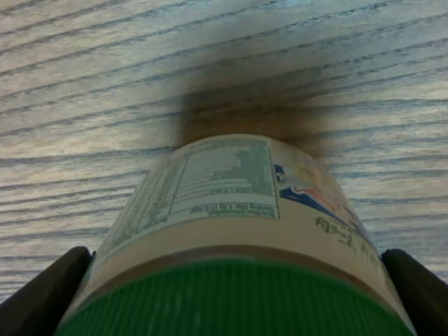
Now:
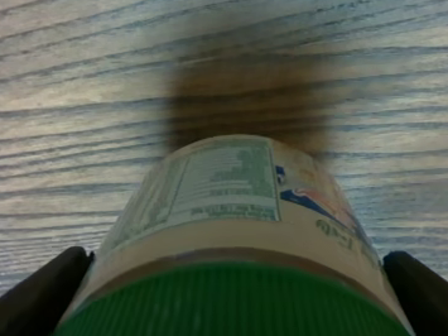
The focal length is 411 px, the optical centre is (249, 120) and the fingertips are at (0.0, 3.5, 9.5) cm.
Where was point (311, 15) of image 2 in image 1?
[318, 70]
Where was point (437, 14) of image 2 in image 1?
[436, 69]
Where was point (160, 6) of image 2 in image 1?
[178, 62]
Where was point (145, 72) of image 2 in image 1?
[162, 122]
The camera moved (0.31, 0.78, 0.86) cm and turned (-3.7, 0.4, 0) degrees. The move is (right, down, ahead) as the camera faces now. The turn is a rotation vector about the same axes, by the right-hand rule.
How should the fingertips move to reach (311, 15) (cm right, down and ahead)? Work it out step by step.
Match in image 1: (318, 70)
Lens distortion: small
With the camera's turn undone = (318, 70) rotated by (3.7, -0.4, 0) degrees = (316, 43)
Disparity in y = 43 − 15 = 28 px
Pixels from centre = 43 − 120 = -77 px
Depth = (focal length × move down − pixels from centre × move ahead) / disparity = (411 × 0.78 − (-77) × 0.86) / 28 = (320.58 − (-66.22)) / 28 = 386.8 / 28 = 13.8 cm
Right of the camera = (x − centre x) × depth / focal length = (311 − 249) × 13.8 / 411 = 2.1 cm
Down from the camera = (y − centre y) × depth / focal length = (15 − 120) × 13.8 / 411 = -3.5 cm
Offset = (right, down, depth) − fingertips = (2.1, -3.5, 13.8) − (0.0, 3.5, 9.5) = (2.1, -7.0, 4.3) cm
Would the fingertips close on that exact spot? no
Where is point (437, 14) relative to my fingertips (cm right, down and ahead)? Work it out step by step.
Match in image 1: (436, 69)
Lens distortion: small
With the camera's turn undone = (436, 69) rotated by (3.7, -0.4, 0) degrees = (434, 42)
Disparity in y = 42 − 14 = 28 px
Pixels from centre = 42 − 120 = -78 px
Depth = (focal length × move down − pixels from centre × move ahead) / disparity = (411 × 0.78 − (-78) × 0.86) / 28 = (320.58 − (-67.08)) / 28 = 387.66 / 28 = 13.8 cm
Right of the camera = (x − centre x) × depth / focal length = (437 − 249) × 13.8 / 411 = 6.3 cm
Down from the camera = (y − centre y) × depth / focal length = (14 − 120) × 13.8 / 411 = -3.6 cm
Offset = (right, down, depth) − fingertips = (6.3, -3.6, 13.8) − (0.0, 3.5, 9.5) = (6.3, -7.1, 4.3) cm
Would the fingertips close on that exact spot? no
